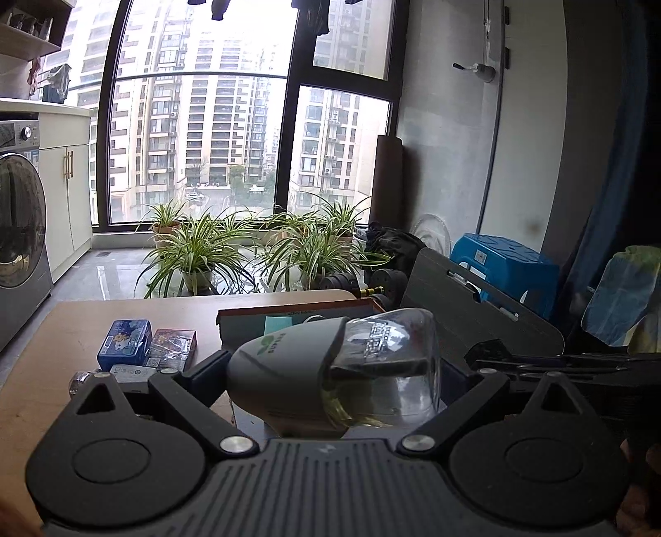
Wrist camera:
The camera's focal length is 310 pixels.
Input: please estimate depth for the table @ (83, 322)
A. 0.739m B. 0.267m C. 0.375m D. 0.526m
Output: C
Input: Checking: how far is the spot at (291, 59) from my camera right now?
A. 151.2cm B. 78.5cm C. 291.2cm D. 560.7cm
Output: A
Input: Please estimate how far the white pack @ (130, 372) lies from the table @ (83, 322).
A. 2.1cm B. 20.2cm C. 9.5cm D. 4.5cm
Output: B
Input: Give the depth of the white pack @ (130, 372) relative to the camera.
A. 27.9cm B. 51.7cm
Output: A
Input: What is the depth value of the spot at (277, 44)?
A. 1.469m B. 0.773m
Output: A
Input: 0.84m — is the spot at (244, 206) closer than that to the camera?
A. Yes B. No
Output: B
